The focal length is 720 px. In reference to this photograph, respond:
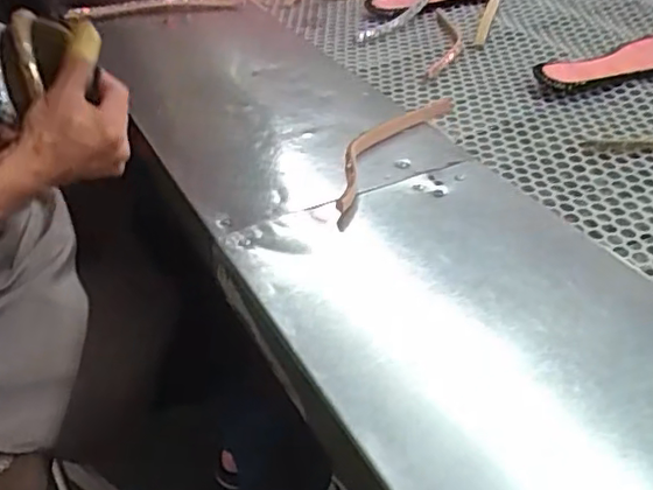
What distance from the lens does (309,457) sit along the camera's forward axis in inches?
49.61

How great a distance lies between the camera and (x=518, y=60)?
0.822 m

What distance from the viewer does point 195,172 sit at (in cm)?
62.9

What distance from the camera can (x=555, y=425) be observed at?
1.250ft

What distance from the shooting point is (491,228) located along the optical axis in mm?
542

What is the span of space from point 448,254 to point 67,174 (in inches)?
12.82

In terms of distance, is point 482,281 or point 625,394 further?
point 482,281

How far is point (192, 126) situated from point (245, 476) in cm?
80.0

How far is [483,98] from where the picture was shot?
2.488 feet

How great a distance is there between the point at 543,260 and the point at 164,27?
680 millimetres

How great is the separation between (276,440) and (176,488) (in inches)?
8.61

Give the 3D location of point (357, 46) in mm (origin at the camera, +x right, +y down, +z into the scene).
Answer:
(38, -246, 896)

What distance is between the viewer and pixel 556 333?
1.436ft

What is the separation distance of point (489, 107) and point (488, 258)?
29.5 cm

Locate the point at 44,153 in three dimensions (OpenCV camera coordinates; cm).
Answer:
(-22.6, -7.4, 58.4)

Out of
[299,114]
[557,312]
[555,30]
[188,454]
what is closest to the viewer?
[557,312]

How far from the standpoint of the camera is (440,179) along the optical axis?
23.54 inches

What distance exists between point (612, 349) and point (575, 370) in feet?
0.102

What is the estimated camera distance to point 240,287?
512mm

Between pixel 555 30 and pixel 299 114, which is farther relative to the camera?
pixel 555 30

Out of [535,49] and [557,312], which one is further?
[535,49]

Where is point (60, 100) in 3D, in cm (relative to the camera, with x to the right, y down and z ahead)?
(-21.7, -11.7, 59.1)

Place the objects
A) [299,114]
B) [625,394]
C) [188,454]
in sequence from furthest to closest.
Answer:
[188,454]
[299,114]
[625,394]
